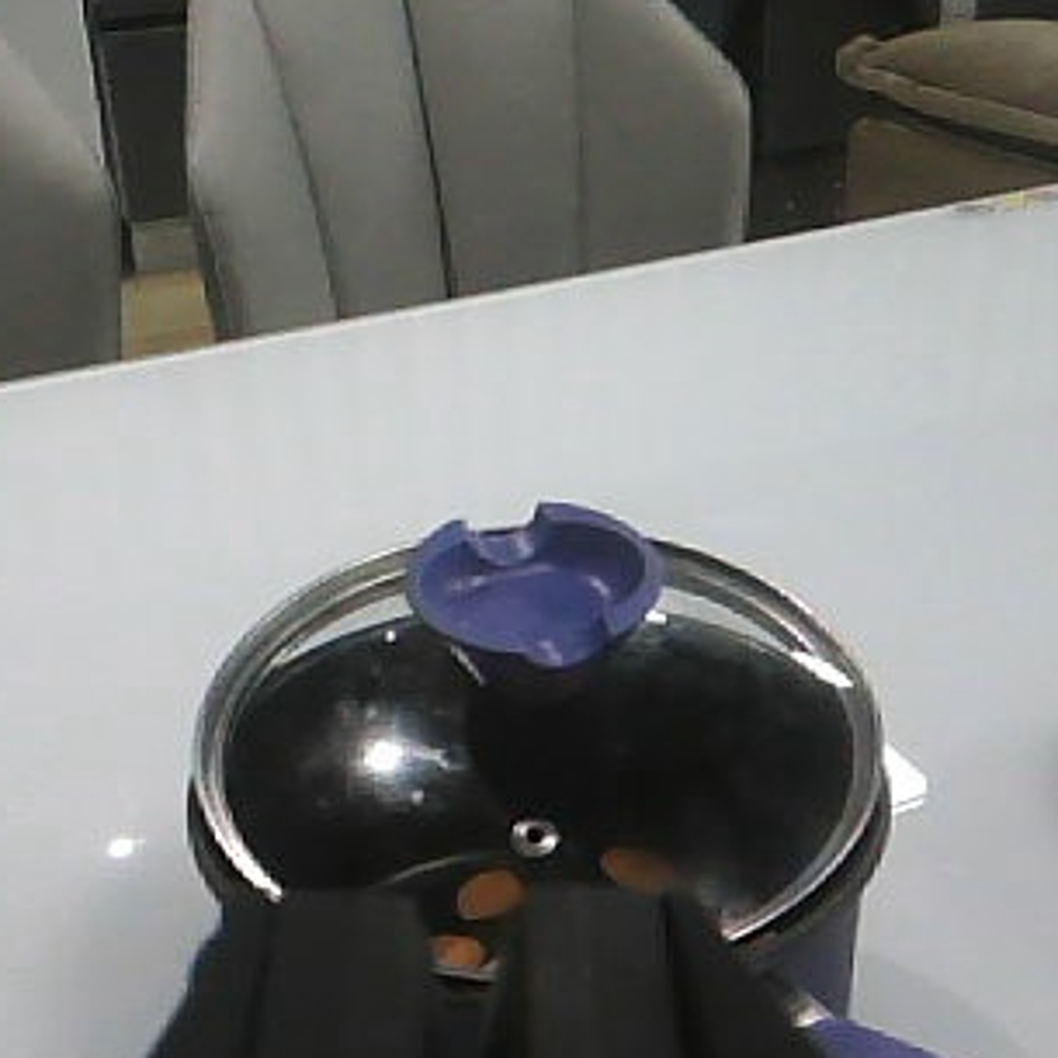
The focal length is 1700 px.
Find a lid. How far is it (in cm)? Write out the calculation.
Position in the image: (709, 705)
Edges: (195, 769), (867, 697)
Size in pixels = √((867 - 195)² + (769 - 697)²) = 676 px
Real size ≈ 16.9 cm
Depth = focal length × real size / size in pixels = 1700 × 16.9 / 676 = 42.5 cm
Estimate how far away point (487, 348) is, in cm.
91.7
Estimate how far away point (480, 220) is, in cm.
144.7
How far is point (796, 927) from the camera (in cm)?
36.9
